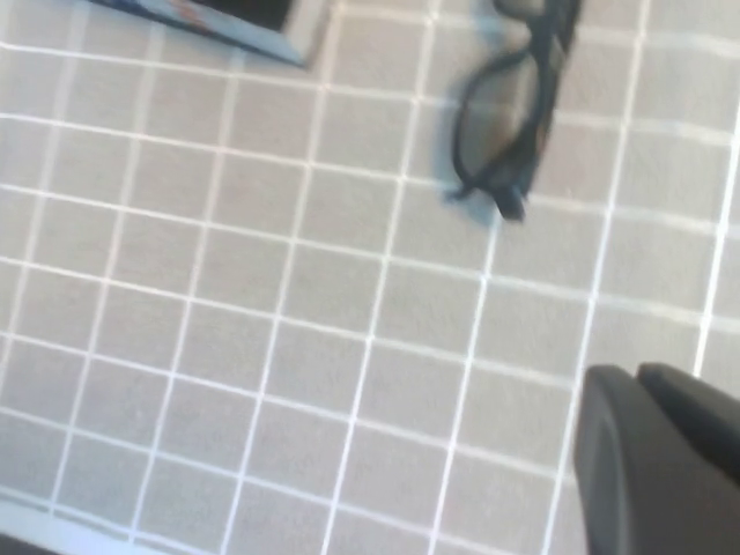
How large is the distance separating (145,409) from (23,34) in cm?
23.0

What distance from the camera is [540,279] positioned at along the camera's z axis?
0.33m

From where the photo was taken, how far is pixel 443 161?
13.65 inches

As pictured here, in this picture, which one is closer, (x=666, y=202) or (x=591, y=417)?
(x=591, y=417)

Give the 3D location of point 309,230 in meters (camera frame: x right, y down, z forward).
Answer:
(-0.026, -0.028, 0.358)

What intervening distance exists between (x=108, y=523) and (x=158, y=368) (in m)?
0.08

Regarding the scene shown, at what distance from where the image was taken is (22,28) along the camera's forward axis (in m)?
0.41

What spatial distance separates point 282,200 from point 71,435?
16.7 centimetres

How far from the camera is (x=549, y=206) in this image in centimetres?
33.4

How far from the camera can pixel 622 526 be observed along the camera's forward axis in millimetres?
63

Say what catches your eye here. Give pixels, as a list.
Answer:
- glasses (509,117)

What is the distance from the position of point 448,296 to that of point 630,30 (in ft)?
0.50

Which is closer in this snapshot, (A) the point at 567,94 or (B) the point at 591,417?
(B) the point at 591,417

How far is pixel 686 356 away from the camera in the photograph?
31.3 centimetres

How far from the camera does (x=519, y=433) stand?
324 millimetres

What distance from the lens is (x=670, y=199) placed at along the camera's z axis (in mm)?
323

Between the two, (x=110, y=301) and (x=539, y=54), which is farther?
(x=110, y=301)

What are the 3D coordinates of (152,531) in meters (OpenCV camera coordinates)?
(-0.105, 0.124, 0.353)
